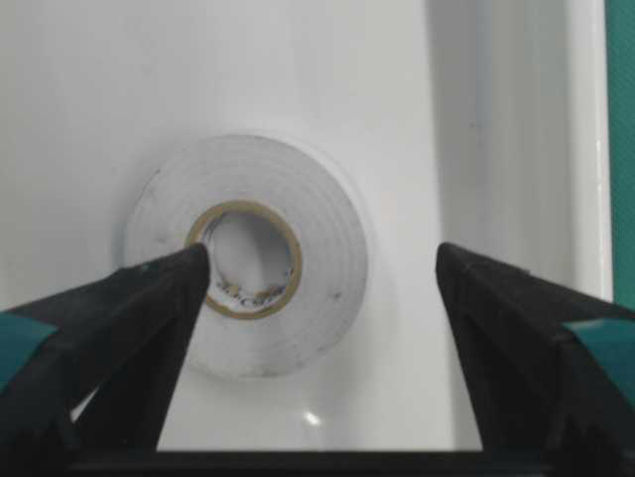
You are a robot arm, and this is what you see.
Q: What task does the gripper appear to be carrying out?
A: The gripper appears to be positioned to pick up or put down a roll of tape on a white surface.
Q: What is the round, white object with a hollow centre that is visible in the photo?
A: It is a roll of tape.
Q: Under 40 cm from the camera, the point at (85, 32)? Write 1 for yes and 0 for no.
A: 1
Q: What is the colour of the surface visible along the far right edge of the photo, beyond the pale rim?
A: The surface is teal green.
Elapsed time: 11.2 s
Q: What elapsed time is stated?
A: The stated elapsed time is 11.2 s.
